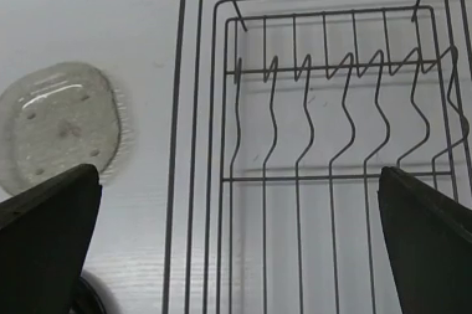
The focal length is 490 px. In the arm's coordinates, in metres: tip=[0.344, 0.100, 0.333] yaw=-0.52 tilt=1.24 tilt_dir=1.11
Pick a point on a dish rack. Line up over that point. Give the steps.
Dish rack: at (337, 56)
Where the gripper would land: (309, 259)
Offset right in the image ~ 0.035 m
Offset up in the image ~ 0.201 m
Image right, in the arm's axes = (cos(yaw), sin(yaw)) = (cos(-0.52), sin(-0.52)) = (0.868, -0.497)
Image up, in the arm's axes = (-sin(yaw), cos(yaw)) = (0.497, 0.868)
Move = offset right * image right + offset up * image up = 0.035 * (0.868, -0.497) + 0.201 * (0.497, 0.868) = (0.130, 0.157) m
New position = tip + move = (0.344, 0.100) + (0.130, 0.157) = (0.474, 0.257) m
Distance to move = sqrt(0.130**2 + 0.157**2) = 0.204 m
Lined up to begin with (within 0.02 m)? 0.204 >= 0.02, so no
